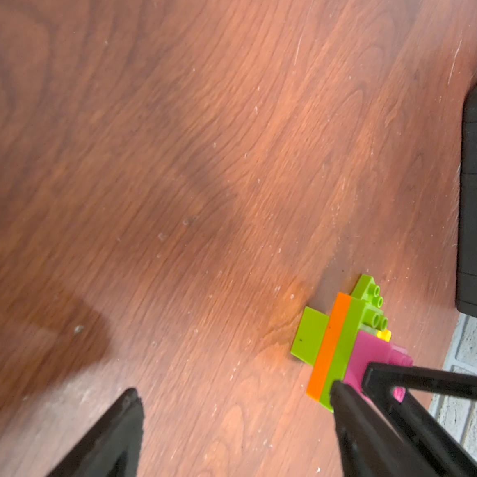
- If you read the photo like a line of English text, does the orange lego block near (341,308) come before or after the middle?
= after
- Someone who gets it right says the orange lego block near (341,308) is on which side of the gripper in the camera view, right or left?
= right
